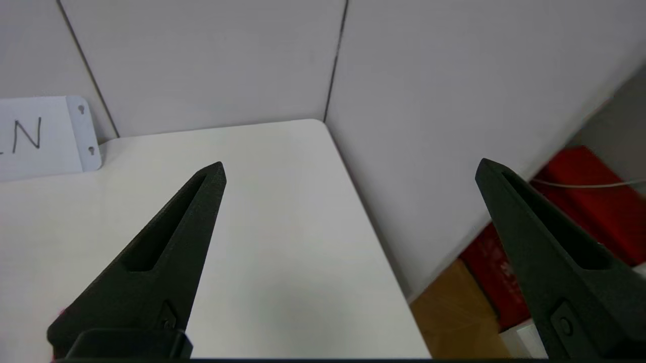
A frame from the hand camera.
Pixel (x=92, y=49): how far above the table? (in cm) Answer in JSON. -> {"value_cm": 16.8}
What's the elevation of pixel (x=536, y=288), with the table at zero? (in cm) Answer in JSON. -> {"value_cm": 38.1}
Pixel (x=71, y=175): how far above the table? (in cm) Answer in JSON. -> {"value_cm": 0.0}
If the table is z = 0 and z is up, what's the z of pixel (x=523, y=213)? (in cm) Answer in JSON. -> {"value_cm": 38.9}
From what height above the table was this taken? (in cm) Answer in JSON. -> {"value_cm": 45.8}
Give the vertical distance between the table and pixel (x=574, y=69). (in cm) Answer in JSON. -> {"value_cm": 35.0}
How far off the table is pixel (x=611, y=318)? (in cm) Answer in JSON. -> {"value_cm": 40.0}
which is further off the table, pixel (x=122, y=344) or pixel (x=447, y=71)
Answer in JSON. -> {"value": "pixel (x=122, y=344)"}
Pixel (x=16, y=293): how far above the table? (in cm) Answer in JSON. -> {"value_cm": 0.0}
